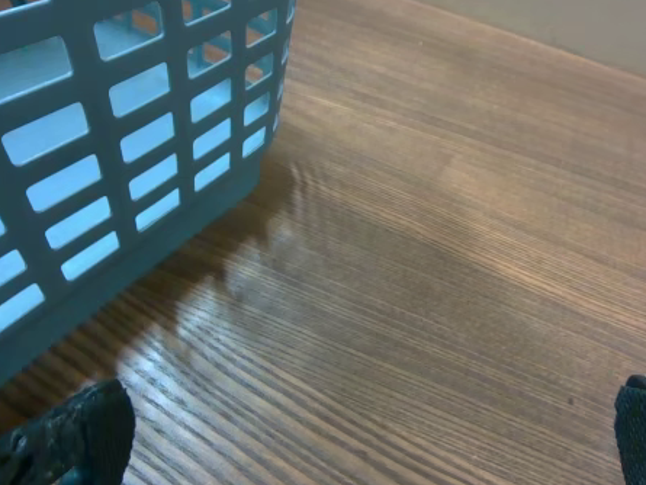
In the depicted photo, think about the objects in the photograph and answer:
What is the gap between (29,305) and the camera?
0.659 ft

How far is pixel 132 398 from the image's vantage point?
0.229m

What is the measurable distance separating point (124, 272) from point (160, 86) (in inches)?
4.03

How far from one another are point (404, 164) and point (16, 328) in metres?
0.257

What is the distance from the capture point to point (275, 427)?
0.223m

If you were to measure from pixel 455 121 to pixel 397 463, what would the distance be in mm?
291

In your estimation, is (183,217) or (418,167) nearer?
(183,217)

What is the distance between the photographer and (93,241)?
0.209 metres

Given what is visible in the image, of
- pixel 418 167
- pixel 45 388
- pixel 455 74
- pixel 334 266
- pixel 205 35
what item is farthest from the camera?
pixel 455 74

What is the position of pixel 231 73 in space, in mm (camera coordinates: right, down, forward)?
(-41, -77, 219)

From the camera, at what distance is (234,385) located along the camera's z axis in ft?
0.772

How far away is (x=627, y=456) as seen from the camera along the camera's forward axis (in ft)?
0.267

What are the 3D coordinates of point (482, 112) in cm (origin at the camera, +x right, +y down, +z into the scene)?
(14.5, -11.8, 41.2)

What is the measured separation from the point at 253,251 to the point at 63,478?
210 mm

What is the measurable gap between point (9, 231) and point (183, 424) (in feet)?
0.360

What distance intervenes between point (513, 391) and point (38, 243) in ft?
0.736

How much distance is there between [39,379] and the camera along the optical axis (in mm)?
234

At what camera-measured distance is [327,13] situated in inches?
20.34

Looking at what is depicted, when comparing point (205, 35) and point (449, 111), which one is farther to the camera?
point (449, 111)

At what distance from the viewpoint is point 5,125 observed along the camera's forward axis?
146 millimetres

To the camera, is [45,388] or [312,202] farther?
[312,202]

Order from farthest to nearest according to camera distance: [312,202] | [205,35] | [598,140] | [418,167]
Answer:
[598,140] > [418,167] > [312,202] > [205,35]

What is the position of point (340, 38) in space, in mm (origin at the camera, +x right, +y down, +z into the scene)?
(19, -209, 481)
